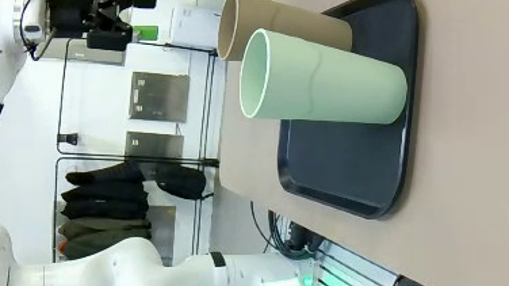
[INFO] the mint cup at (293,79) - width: 73 mm
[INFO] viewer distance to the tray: 610 mm
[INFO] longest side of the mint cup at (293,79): 171 mm
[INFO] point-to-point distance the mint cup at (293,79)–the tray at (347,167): 200 mm
